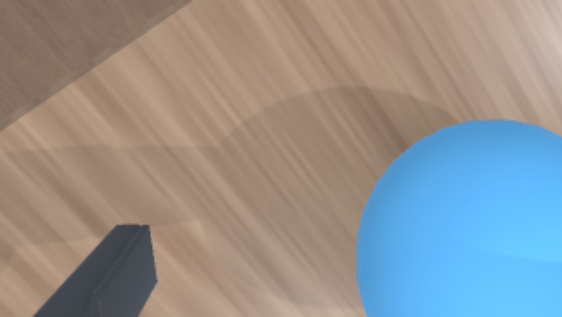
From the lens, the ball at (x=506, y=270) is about 84 millimeters away.
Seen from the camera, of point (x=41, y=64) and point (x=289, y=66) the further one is point (x=41, y=64).
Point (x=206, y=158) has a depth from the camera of 133 millimeters.
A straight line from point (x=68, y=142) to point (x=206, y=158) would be 31 millimeters long.
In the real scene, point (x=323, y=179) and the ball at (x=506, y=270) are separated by 60 millimeters, point to point.
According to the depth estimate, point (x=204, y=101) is 128 millimeters from the camera.
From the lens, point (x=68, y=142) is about 130 millimeters away.
